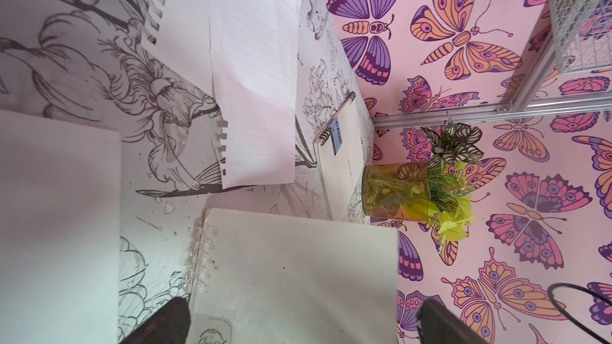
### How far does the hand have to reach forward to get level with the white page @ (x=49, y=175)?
3.6 cm.

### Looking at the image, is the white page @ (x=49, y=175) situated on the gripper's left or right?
Left.

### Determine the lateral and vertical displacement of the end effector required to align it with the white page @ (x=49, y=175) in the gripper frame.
Left by 11.9 cm, up by 3.9 cm.

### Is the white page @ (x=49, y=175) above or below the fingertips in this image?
Above.

